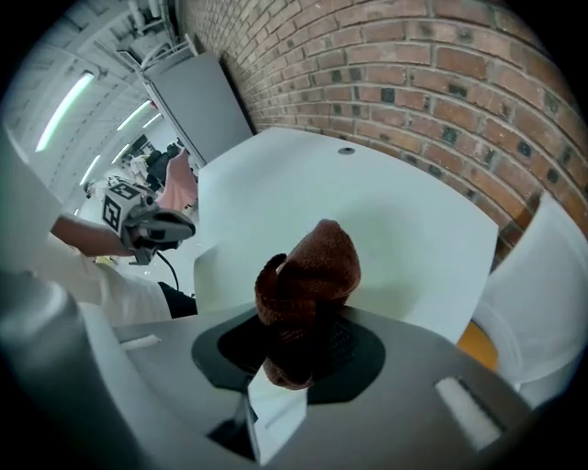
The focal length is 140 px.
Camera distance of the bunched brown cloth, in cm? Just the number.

8.2

